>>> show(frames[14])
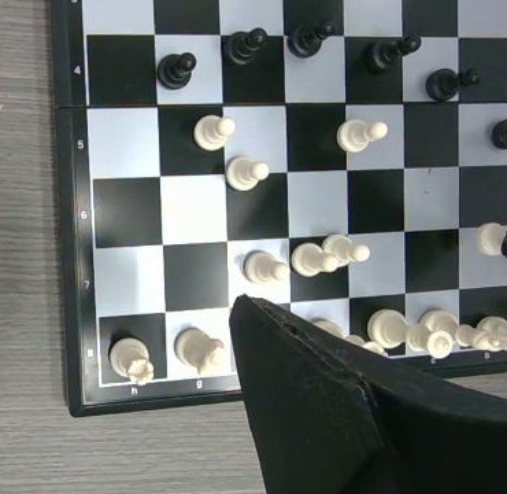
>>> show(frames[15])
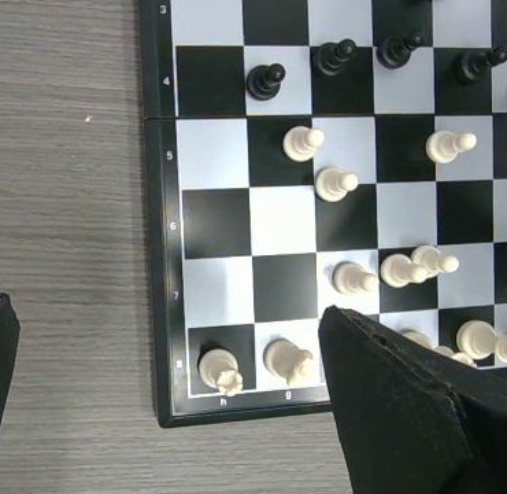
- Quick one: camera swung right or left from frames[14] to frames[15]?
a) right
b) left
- b)
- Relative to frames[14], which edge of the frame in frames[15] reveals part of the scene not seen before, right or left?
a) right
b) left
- b)
